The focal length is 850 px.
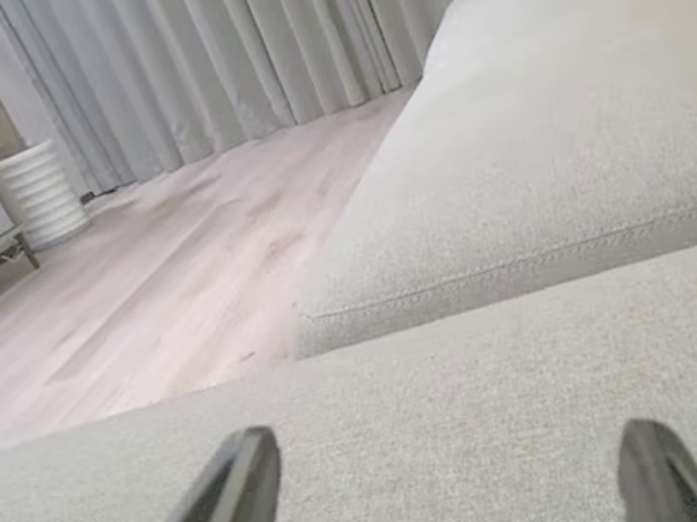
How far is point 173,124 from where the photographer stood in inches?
162.33

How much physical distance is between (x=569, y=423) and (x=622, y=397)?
0.074 feet

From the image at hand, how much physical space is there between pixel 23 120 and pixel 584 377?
397.4cm

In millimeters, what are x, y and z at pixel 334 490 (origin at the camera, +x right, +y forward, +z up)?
(-6, 322, -89)

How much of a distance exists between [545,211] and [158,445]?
1.114 ft

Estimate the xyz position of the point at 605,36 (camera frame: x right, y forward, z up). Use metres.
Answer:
(0.315, 1.049, 0.272)

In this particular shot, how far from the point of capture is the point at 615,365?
0.331 m

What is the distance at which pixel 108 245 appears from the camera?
10.203 feet

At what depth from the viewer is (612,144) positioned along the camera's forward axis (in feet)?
2.189

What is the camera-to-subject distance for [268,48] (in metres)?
3.900

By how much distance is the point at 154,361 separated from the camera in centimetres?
179.0

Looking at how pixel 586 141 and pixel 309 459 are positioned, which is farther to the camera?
pixel 586 141

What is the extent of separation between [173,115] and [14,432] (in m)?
2.586

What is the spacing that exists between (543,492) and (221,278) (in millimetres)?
1926

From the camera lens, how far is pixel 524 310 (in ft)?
1.432

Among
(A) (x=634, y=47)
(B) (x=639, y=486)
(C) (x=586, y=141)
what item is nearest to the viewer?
(B) (x=639, y=486)

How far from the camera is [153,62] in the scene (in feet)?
13.272

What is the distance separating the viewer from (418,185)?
0.778 metres

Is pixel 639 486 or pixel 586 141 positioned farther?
pixel 586 141

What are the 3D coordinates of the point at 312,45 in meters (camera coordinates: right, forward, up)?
(-0.143, 3.847, 0.918)

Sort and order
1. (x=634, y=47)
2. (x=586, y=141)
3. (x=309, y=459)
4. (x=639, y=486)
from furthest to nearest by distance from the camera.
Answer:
(x=634, y=47)
(x=586, y=141)
(x=309, y=459)
(x=639, y=486)

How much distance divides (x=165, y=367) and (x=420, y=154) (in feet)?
3.314
